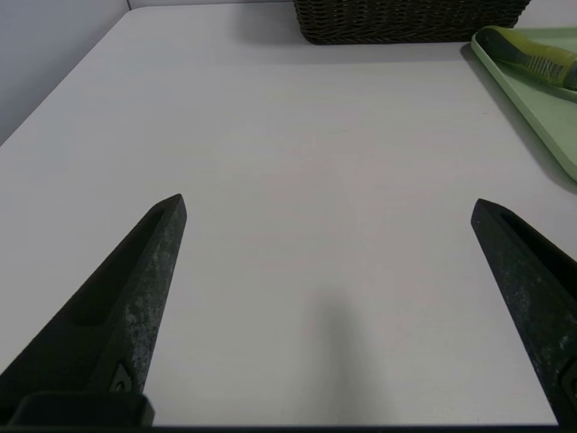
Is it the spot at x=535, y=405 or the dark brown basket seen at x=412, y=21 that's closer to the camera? The spot at x=535, y=405
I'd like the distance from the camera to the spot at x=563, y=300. Approx. 78 millimetres
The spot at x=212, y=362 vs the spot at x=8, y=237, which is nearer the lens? The spot at x=212, y=362
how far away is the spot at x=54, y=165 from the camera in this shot Approx. 296 millimetres
